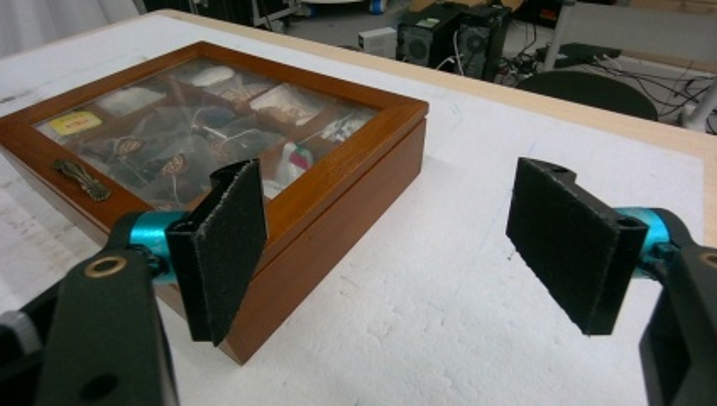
Query: Checking: how far is the latch @ (80, 180) from my camera right now?
Result: 20.8 cm
Query: the depth at the box @ (279, 220)?
Result: 18.3 cm
Query: How far does the point at (465, 98) lie from the point of view of this shot?
Result: 38.7 cm
Query: Along the viewing direction, how far away is the point at (183, 158)?
Result: 23.7 cm
Query: Has the point at (638, 384) got more than 30 cm of space between it and the camera? Write 1 for yes and 0 for no.
Result: 0
Query: Depth of the point at (291, 176) from the viewer?
Result: 22.7 cm
Query: From where the camera stands, is the point at (582, 53) or the point at (570, 163) closer?
Result: The point at (570, 163)
